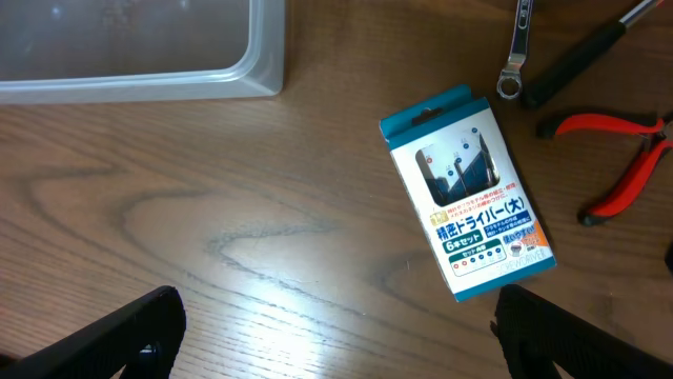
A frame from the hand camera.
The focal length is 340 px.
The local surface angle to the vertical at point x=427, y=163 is 89 degrees.
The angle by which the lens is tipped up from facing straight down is 7 degrees.
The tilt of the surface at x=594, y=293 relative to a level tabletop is 0 degrees.
